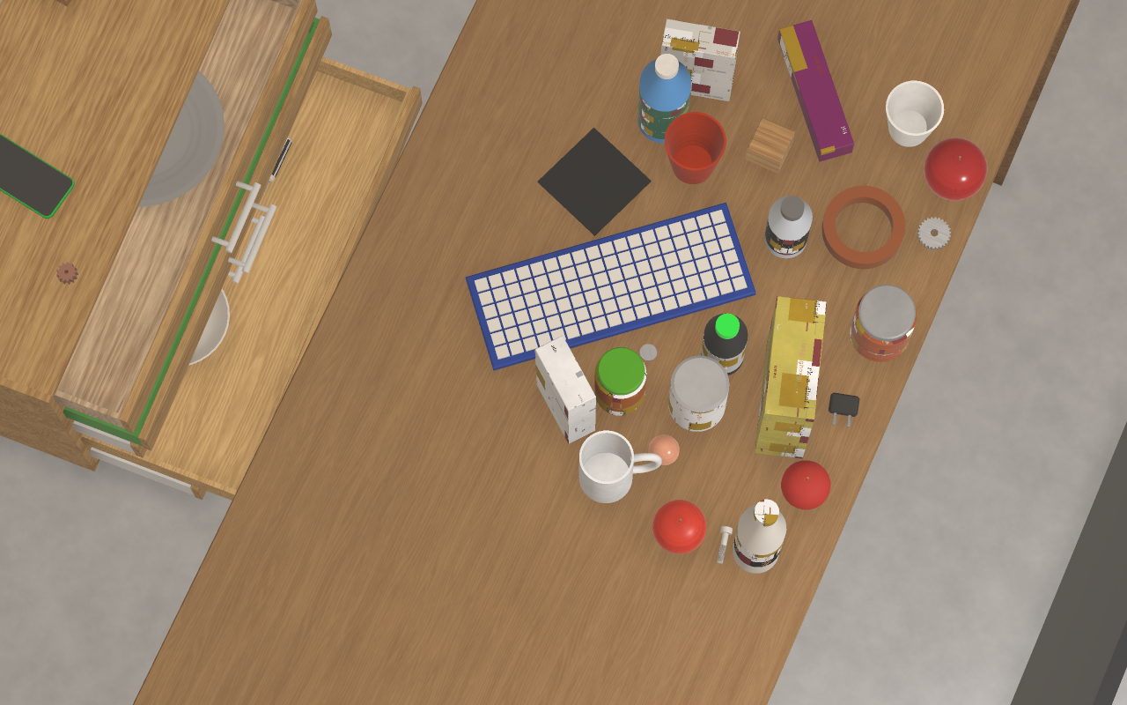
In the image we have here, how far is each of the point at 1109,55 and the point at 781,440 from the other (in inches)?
58.03

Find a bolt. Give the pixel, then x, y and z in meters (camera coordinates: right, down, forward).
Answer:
[724, 542], at (0.205, 0.243, 3.880)

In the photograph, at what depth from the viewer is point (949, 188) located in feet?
12.978

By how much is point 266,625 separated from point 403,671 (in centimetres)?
18.5

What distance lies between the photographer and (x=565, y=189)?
401.6 cm

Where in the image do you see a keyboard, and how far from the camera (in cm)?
[611, 285], 397.0 cm

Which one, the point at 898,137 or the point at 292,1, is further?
the point at 292,1

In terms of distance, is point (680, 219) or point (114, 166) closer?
point (680, 219)

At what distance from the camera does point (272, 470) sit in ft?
12.861

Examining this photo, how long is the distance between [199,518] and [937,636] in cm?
118.2

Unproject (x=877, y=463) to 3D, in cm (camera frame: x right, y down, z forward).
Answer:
(50.1, 17.8, 484.5)

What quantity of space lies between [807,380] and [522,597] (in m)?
0.471

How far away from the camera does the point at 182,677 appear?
12.627 feet

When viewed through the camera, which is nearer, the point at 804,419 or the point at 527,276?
the point at 804,419

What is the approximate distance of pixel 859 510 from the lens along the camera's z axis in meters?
4.825

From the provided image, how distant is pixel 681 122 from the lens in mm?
3961

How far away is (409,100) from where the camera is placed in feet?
15.861

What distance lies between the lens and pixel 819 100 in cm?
401.2

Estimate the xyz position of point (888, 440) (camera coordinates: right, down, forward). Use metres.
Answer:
(0.520, 0.140, 4.856)
